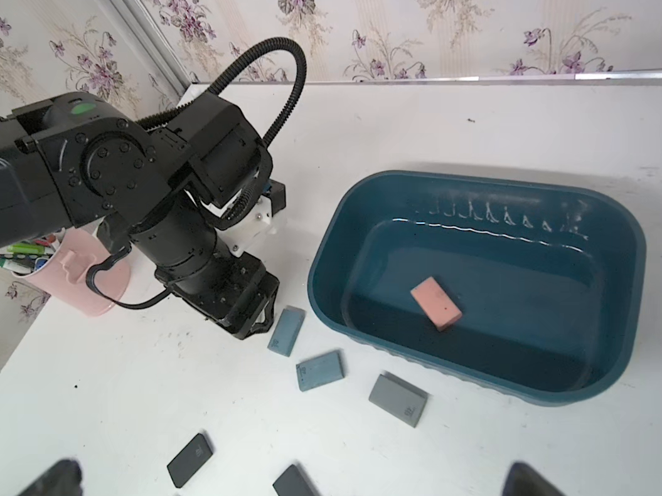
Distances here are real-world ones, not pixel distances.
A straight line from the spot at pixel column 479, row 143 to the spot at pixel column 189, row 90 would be 54.3 centimetres long.
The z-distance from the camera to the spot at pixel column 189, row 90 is 77.6 centimetres.
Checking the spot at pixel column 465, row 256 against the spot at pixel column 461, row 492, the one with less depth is the spot at pixel column 461, row 492.
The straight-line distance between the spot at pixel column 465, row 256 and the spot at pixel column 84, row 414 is 47.4 centimetres.
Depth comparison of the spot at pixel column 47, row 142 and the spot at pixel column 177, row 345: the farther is the spot at pixel column 177, row 345.
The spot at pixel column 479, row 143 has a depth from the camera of 50.0 centimetres.
